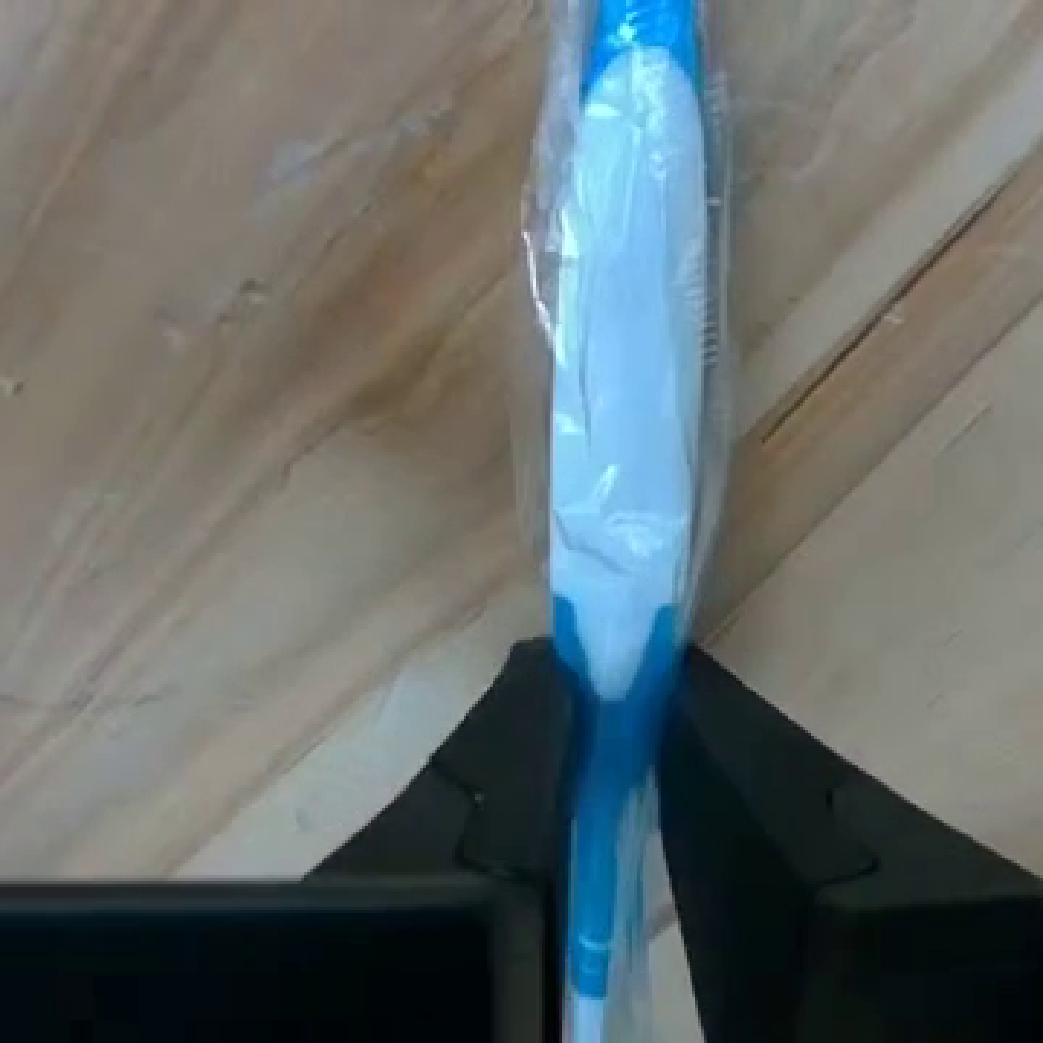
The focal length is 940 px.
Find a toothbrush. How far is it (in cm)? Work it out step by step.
Pixel: (635, 201)
Endpoints: (553, 520), (695, 522)
Size in the image = √((695 - 553)² + (522 - 520)²) = 142 px
Physical size ≈ 1.3 cm
Depth = focal length × physical size / size in the image = 940 × 1.3 / 142 = 8.6 cm
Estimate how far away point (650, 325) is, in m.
0.084
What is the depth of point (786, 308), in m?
0.089
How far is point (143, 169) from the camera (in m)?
0.082
